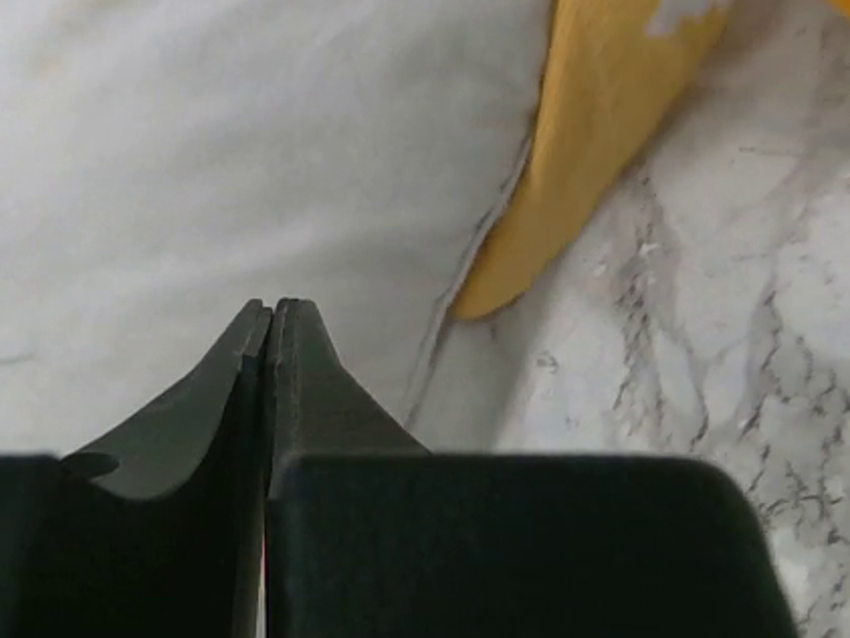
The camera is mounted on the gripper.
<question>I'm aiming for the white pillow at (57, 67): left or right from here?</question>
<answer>For the white pillow at (57, 67), it's left.</answer>
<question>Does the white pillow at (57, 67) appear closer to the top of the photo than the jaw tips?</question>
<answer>Yes.</answer>
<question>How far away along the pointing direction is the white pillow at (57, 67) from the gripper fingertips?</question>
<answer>6 centimetres or so.</answer>
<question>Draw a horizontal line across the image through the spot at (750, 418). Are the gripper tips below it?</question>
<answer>No.</answer>
